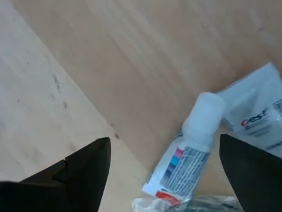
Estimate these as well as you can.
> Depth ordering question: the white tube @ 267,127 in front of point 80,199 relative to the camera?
no
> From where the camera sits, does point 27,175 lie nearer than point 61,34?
no
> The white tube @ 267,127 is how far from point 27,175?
24.2 centimeters
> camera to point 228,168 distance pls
9.3 centimeters
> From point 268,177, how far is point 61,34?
13.9 centimeters
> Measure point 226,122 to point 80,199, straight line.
8.9 centimeters
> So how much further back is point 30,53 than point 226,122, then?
3.4 centimeters
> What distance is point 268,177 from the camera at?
6.6 centimeters
